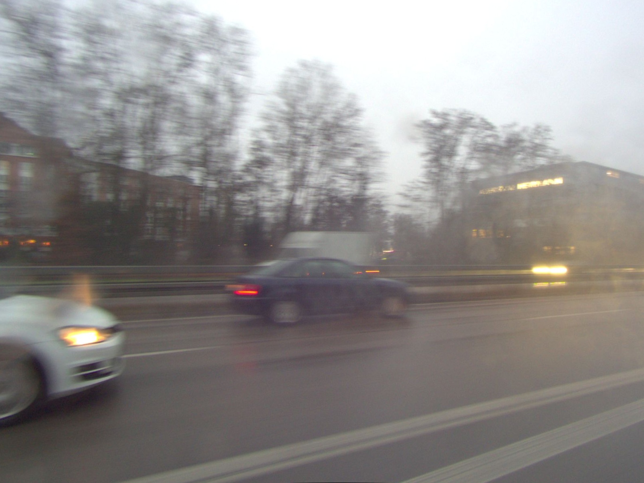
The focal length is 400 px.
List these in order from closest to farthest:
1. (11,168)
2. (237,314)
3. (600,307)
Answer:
(237,314)
(600,307)
(11,168)

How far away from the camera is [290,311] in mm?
8172

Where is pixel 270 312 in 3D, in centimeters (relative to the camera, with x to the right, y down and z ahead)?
(-103, 136, 801)

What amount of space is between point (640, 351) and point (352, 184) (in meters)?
31.6

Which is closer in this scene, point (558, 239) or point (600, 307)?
point (600, 307)

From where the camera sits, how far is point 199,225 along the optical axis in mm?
37890

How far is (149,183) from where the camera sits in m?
33.5

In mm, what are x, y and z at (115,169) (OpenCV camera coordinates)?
(-14697, -4922, 29054)

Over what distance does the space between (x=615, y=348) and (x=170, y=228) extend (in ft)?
120

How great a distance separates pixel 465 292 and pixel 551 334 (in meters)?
7.49

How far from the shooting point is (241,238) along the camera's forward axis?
3714cm

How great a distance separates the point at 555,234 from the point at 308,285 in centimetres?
4433

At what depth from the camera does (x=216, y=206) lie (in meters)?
40.1

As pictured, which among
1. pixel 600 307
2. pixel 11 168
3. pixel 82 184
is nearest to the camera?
pixel 600 307

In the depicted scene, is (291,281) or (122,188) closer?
(291,281)

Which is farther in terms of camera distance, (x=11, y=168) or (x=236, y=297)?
(x=11, y=168)

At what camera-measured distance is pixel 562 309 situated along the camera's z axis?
992 centimetres

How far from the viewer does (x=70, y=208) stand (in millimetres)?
25155

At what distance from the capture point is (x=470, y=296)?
13.8 metres

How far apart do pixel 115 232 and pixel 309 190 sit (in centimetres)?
2175

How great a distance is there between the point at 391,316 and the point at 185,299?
440 cm

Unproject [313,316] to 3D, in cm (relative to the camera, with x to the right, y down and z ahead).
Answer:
(-18, 151, 832)

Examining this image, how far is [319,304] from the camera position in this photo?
27.6 ft
